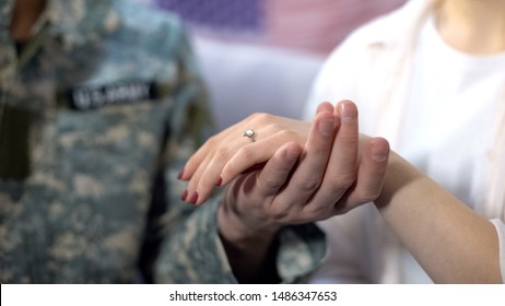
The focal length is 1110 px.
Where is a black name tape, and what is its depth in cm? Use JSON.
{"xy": [109, 94], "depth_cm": 143.6}
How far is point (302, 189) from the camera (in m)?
1.114
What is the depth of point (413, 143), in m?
1.247
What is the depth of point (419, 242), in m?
1.143
